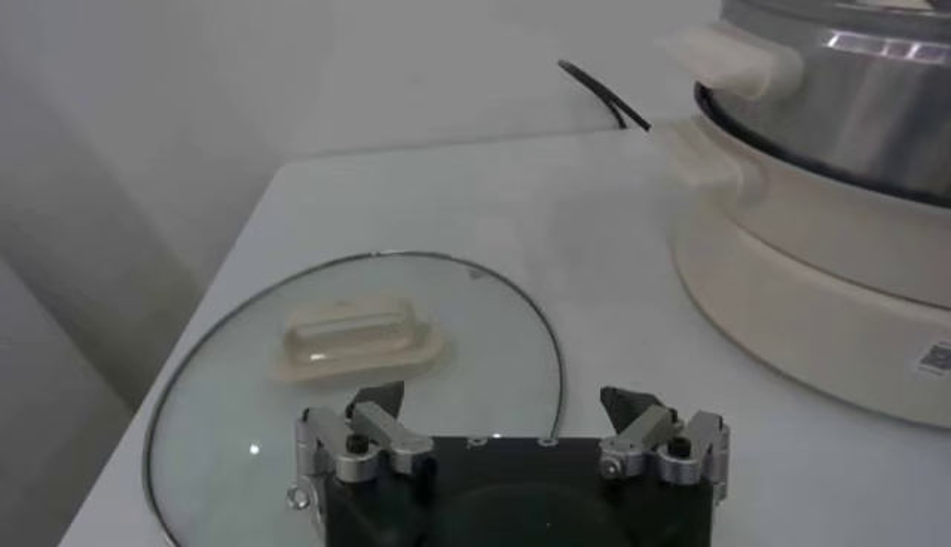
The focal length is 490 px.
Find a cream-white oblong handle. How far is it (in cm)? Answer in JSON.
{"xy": [734, 61], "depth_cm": 24.5}
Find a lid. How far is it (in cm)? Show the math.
Pixel: (483, 390)
Edges: (144, 486), (533, 303)
Span in the image = sqrt((533 - 144)^2 + (486 - 303)^2) = 430 px
True span ≈ 28.6 cm
Depth = focal length * true span / span in the image = 490 * 28.6 / 430 = 32.6 cm
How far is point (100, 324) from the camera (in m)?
0.780
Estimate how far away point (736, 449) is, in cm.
29.3
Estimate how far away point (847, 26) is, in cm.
21.8
